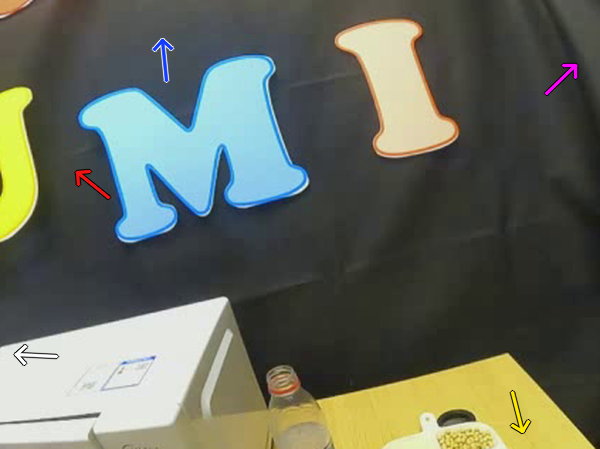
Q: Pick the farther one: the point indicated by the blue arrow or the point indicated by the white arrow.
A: point indicated by the blue arrow
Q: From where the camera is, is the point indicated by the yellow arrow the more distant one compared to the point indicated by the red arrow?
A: No.
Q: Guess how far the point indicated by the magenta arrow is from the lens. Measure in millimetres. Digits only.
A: 639
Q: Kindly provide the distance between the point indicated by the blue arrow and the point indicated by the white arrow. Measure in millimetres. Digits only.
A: 583
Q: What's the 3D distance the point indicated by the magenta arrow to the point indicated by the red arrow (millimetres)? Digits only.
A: 847
